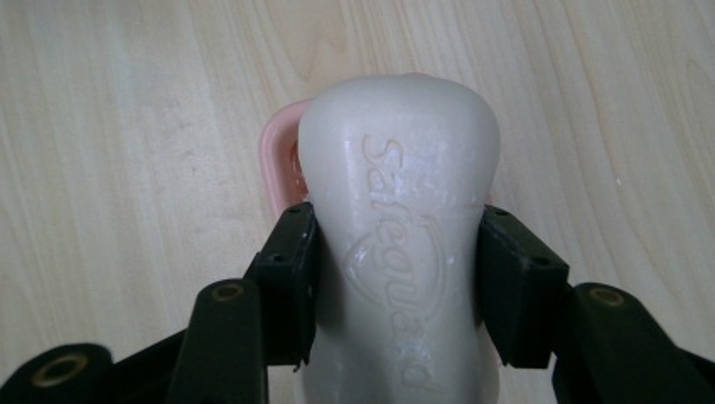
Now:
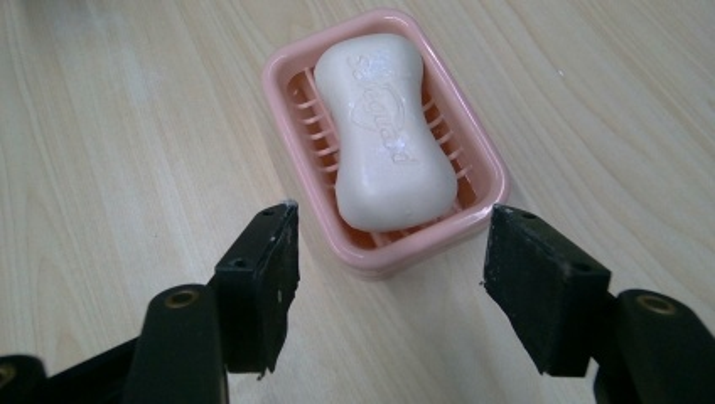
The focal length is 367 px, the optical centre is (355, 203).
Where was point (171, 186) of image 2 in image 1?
[153, 221]
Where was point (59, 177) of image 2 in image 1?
[26, 182]
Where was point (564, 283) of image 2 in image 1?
on the gripper
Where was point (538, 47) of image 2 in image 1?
[603, 142]
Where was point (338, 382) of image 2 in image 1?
out of view
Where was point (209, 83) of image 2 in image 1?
[210, 99]
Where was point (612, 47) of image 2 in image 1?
[688, 162]
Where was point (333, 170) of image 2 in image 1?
hidden
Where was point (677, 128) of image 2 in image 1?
out of view
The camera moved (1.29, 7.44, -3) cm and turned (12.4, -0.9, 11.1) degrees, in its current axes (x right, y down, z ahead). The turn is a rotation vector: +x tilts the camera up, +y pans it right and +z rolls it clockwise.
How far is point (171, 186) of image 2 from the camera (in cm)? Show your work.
Same point in image 1: (153, 221)
Lens distortion: small
Without the rotation = (153, 221) rotated by (-12.4, 0.9, -11.1) degrees = (167, 342)
Shift in y = 342 - 186 = 156 px
Pixels from centre = 342 - 203 = 139 px
Depth = (focal length * move down - pixels from centre * move ahead) / shift = (367 * 7.44 - 139 * (-3)) / 156 = (2730.48 - (-417)) / 156 = 3147.48 / 156 = 20.2 cm
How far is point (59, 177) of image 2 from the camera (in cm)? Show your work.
Same point in image 1: (26, 182)
Lens distortion: small
Without the rotation = (26, 182) rotated by (-12.4, 0.9, -11.1) degrees = (36, 326)
Shift in y = 326 - 177 = 149 px
Pixels from centre = 326 - 203 = 123 px
Depth = (focal length * move down - pixels from centre * move ahead) / shift = (367 * 7.44 - 123 * (-3)) / 149 = (2730.48 - (-369)) / 149 = 3099.48 / 149 = 20.8 cm
